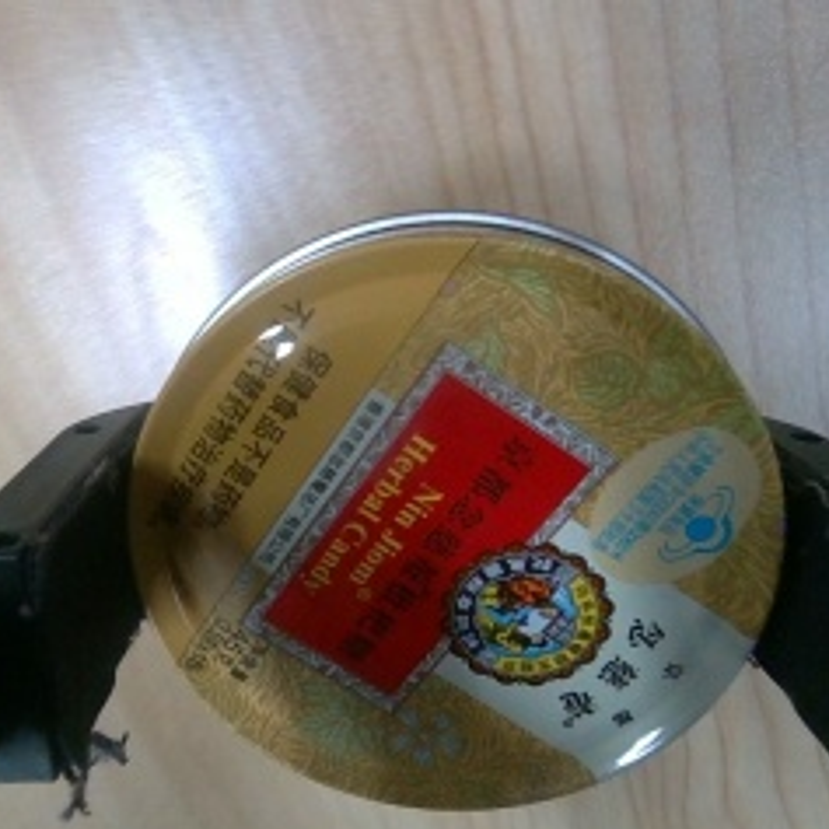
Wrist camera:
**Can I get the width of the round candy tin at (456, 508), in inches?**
2.6 in

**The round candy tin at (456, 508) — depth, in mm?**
76 mm

